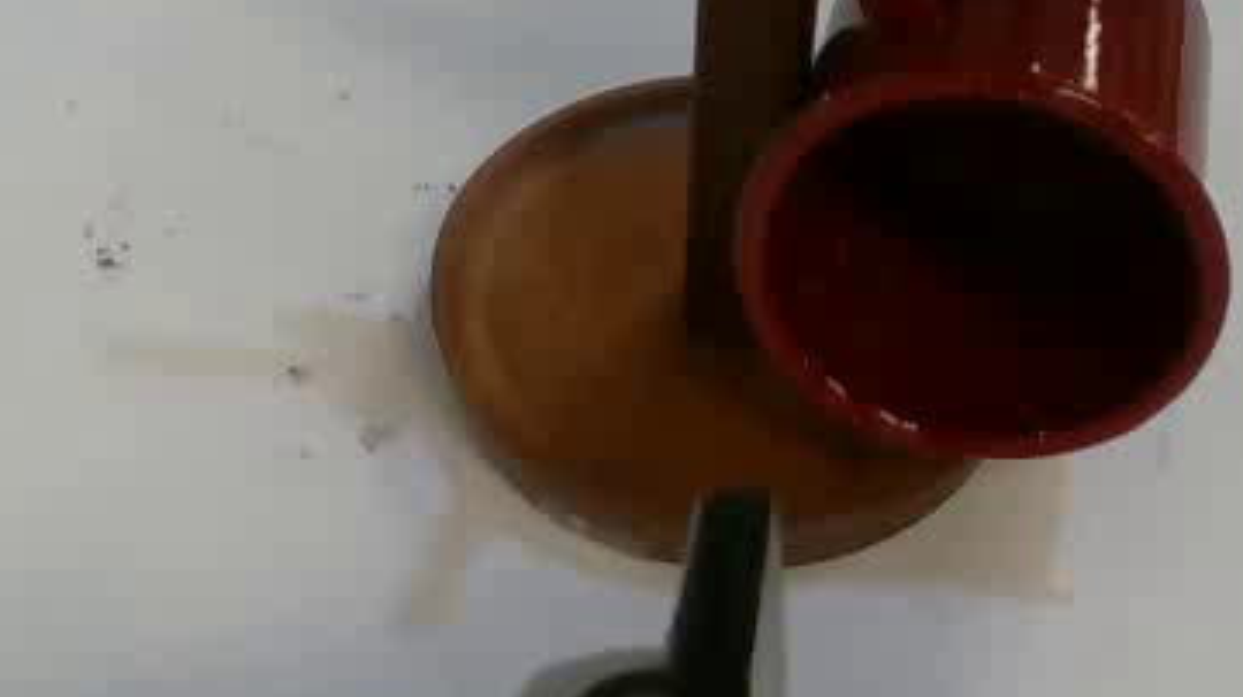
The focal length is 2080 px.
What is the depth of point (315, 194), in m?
0.543
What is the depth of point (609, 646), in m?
0.449
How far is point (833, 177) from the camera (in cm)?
47.6
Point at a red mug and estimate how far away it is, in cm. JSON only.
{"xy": [978, 232], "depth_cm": 49.1}
